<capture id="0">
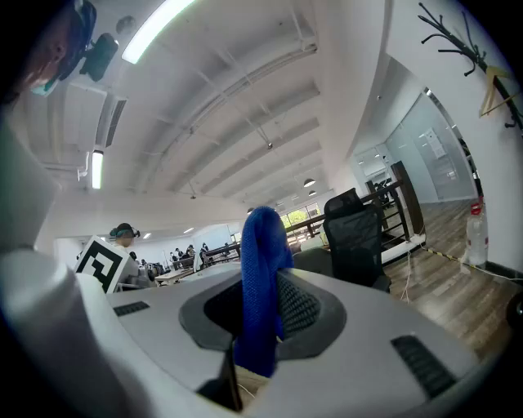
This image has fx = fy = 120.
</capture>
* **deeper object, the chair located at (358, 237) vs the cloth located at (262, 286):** chair
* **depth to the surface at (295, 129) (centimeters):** 361
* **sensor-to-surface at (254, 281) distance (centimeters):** 8
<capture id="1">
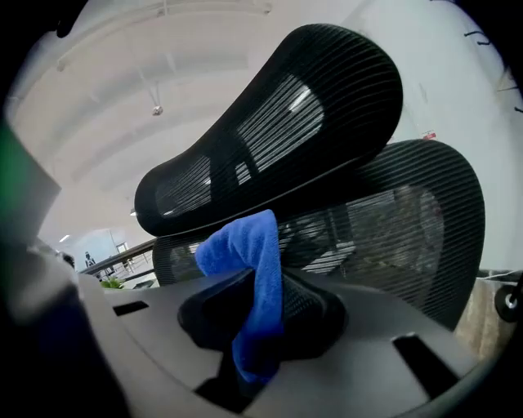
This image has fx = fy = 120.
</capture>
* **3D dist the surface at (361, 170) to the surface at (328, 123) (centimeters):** 5
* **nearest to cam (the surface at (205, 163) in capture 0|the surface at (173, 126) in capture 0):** surface at (173, 126) in capture 0
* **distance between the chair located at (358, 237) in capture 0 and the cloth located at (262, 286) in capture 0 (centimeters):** 98
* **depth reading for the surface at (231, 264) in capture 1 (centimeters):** 10
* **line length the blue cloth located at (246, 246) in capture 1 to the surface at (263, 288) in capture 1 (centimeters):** 4
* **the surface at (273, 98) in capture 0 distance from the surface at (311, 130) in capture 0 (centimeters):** 181
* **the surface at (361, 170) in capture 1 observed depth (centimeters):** 8
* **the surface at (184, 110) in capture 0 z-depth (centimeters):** 162
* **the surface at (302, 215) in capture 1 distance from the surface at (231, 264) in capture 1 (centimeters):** 8
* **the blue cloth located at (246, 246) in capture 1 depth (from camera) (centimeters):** 10
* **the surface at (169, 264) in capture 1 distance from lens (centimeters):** 20
